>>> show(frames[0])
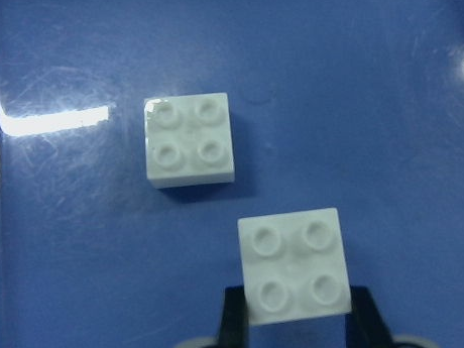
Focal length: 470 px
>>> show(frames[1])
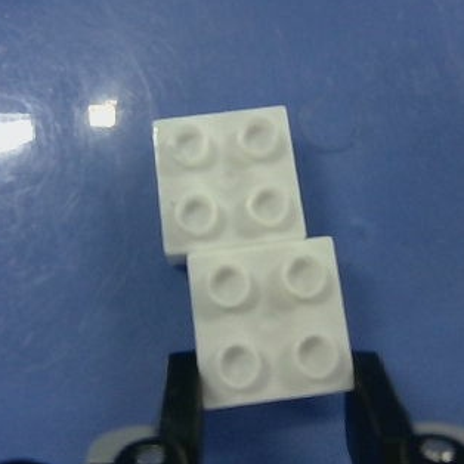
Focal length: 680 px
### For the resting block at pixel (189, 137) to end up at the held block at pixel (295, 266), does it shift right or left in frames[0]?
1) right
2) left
1) right

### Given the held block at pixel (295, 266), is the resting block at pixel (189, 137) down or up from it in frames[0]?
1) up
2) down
1) up

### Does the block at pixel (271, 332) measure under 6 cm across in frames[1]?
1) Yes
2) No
1) Yes

